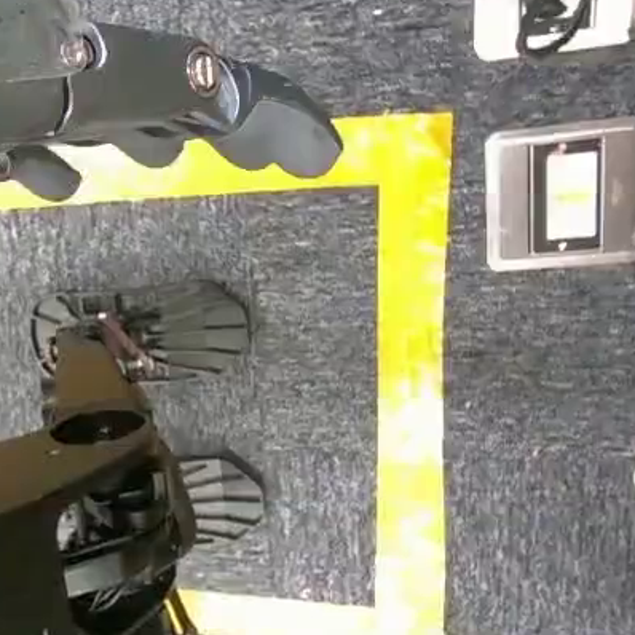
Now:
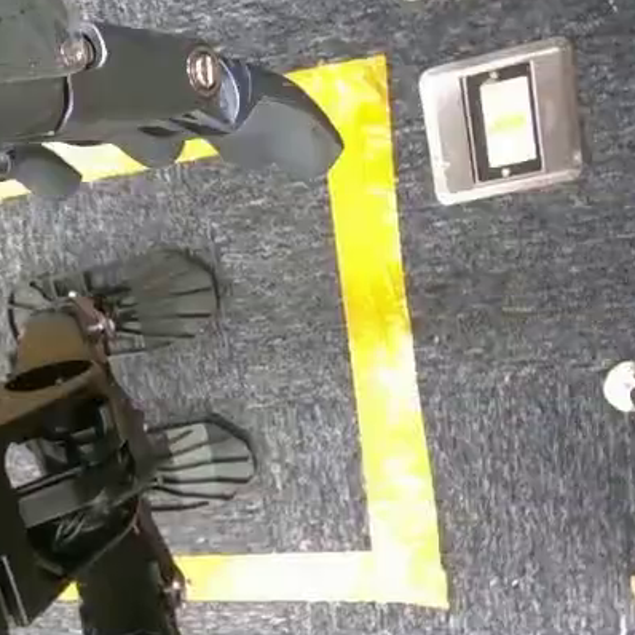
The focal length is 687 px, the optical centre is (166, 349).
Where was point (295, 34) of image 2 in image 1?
[364, 79]
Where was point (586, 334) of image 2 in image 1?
[622, 418]
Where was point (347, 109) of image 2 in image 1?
[407, 162]
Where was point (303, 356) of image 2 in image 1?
[329, 404]
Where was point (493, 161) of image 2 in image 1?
[551, 233]
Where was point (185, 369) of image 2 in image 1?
[206, 402]
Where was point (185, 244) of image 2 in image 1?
[223, 277]
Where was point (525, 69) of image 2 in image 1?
[596, 144]
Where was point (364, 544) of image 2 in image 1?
[367, 600]
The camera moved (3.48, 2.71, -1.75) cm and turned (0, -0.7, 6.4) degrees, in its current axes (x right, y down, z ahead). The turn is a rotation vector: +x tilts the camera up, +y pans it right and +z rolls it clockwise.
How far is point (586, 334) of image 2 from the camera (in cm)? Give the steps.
Match in image 1: (622, 418)
Lens distortion: too large to triangulate
Depth ≈ 58.5 cm
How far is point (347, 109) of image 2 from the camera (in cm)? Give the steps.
Match in image 1: (407, 162)
Lens distortion: small
Corrected for the turn = (407, 162) rotated by (0, 0.7, -6.4) degrees = (394, 135)
Disparity in x = 394 − 347 = 47 px
Pixels from centre = 394 − 166 = 228 px
Depth = (focal length × move right − pixels from centre × move ahead) ÷ disparity = (687 × 3.48 − 228 × (-1.75)) ÷ 47 = (2390.76 − (-399)) ÷ 47 = 2789.76 ÷ 47 = 59.4 cm
